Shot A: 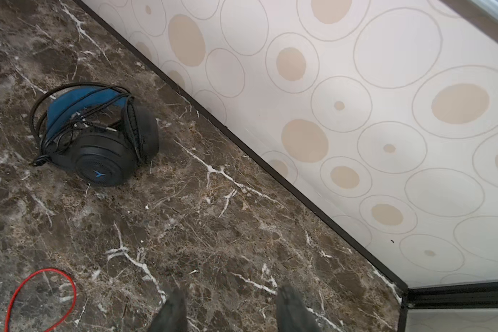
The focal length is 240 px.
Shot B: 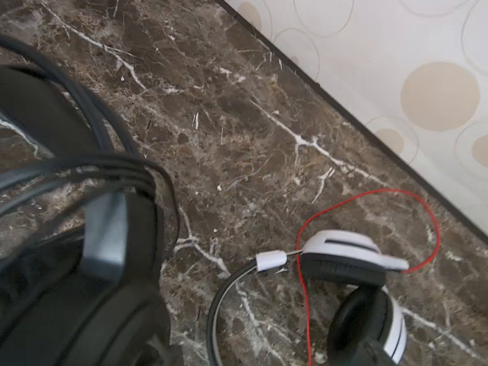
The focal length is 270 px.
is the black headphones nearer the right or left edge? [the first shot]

left

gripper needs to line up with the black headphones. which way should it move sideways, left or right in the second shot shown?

right

